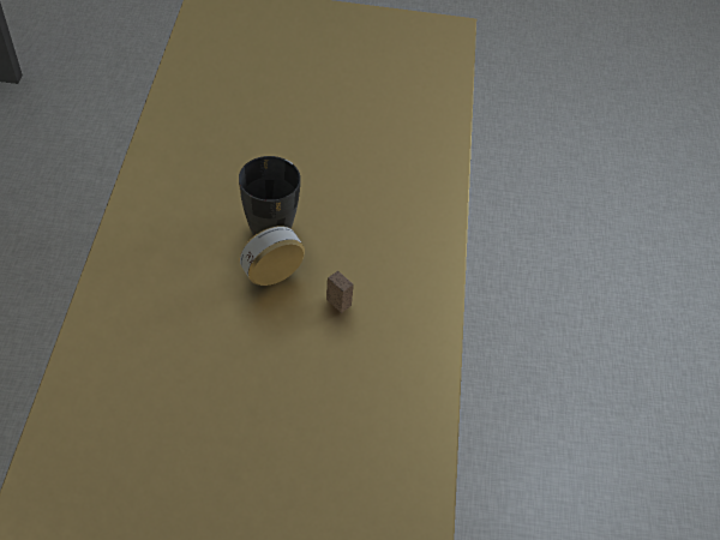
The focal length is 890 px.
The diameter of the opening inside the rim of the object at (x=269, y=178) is 0.081 meters.
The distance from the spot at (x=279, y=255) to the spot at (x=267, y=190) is 0.143 meters.
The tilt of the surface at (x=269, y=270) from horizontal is 90 deg.
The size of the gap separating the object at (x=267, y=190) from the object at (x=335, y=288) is 0.111 meters.
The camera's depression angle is 52 deg.
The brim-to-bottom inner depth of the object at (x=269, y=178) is 0.098 meters.
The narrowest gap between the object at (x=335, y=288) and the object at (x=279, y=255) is 0.054 meters.
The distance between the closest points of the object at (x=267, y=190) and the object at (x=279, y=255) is 0.024 meters.
